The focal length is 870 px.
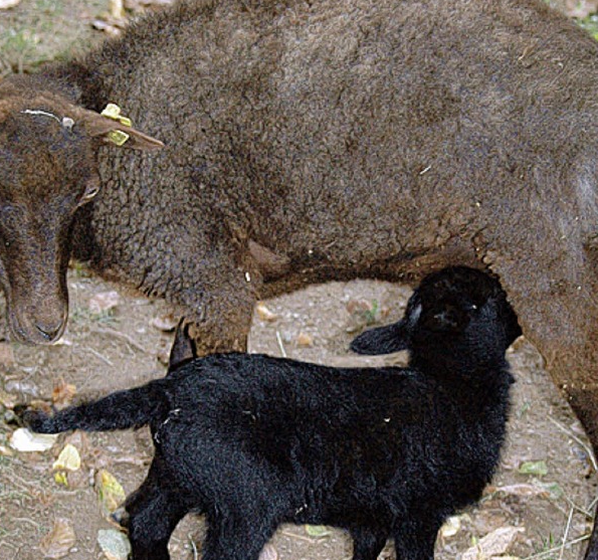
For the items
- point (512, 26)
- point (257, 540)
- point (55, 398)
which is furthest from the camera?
point (55, 398)

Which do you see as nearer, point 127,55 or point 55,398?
point 127,55

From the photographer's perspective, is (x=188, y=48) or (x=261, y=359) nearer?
(x=261, y=359)

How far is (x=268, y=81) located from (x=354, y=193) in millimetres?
579

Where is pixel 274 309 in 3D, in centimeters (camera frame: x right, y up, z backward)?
(-14, -17, -523)

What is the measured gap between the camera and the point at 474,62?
3519 mm

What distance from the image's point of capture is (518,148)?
3.46 meters

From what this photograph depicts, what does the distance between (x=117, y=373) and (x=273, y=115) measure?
5.91 feet

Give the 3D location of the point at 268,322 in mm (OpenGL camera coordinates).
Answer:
(-177, -248, -5136)

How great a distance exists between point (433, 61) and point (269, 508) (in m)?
1.87

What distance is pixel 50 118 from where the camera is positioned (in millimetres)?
3338

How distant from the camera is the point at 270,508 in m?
2.94

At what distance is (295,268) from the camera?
393cm

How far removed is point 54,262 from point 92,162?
0.42 m

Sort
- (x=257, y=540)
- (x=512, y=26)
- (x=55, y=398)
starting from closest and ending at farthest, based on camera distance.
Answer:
(x=257, y=540) → (x=512, y=26) → (x=55, y=398)

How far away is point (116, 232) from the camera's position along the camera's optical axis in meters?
3.66

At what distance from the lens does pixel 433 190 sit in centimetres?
358

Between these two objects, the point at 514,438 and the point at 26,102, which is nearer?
the point at 26,102

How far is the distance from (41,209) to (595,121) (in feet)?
7.09

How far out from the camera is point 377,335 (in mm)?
3589

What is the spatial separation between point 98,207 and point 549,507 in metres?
2.51

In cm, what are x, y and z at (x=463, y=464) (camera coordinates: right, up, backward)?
(61, -69, -326)

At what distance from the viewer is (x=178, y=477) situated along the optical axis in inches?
117
